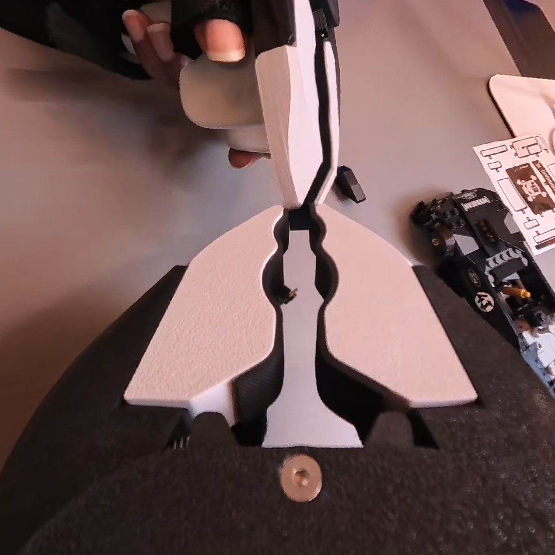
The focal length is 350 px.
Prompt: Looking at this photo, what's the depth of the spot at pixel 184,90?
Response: 0.140m

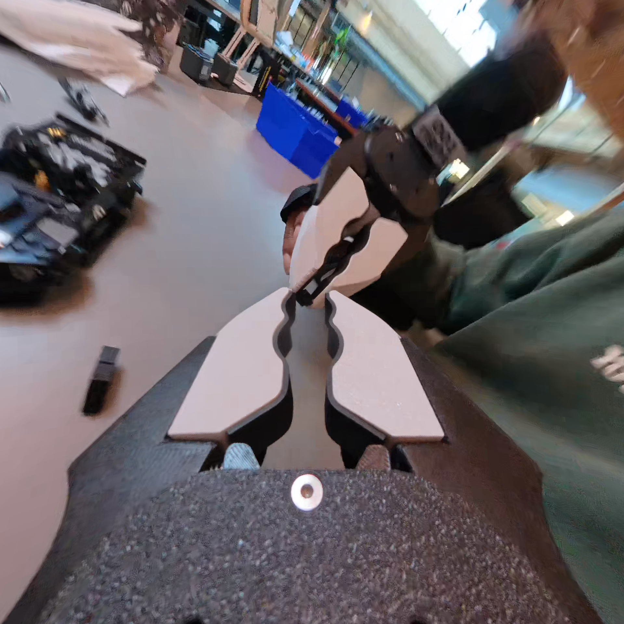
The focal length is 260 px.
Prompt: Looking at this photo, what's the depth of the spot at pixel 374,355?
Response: 0.087m

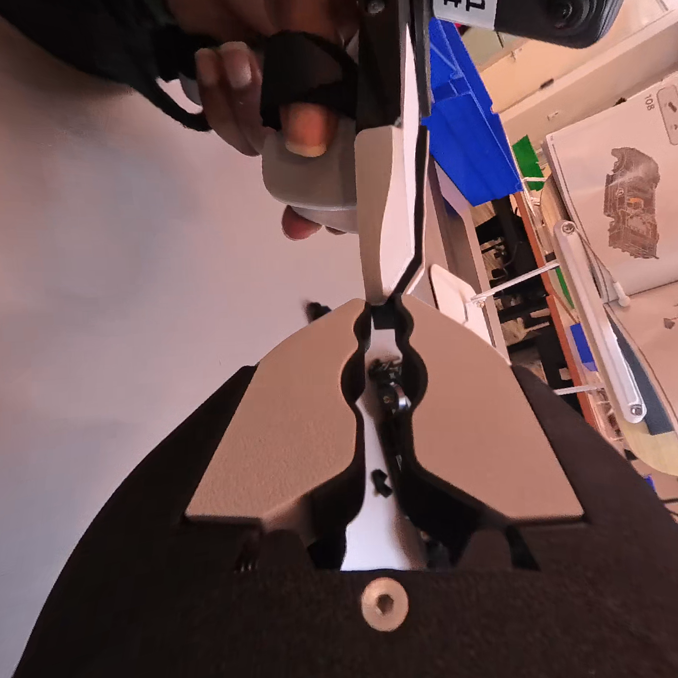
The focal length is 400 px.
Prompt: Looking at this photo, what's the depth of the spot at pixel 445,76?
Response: 0.479m

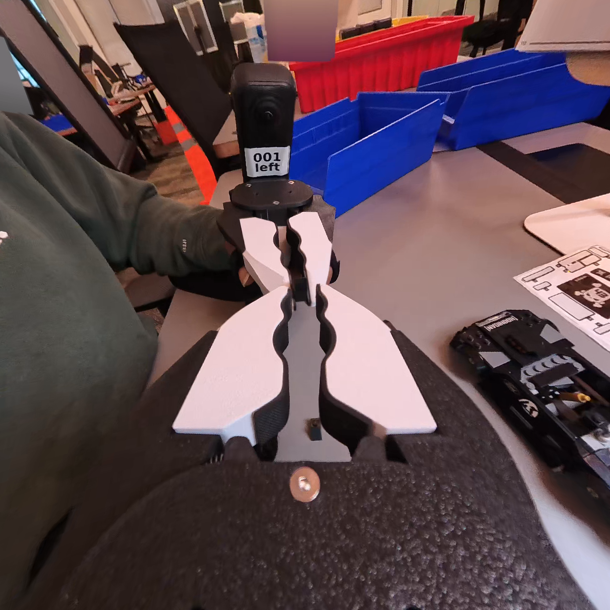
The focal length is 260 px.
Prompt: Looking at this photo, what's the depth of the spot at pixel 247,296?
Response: 0.335m

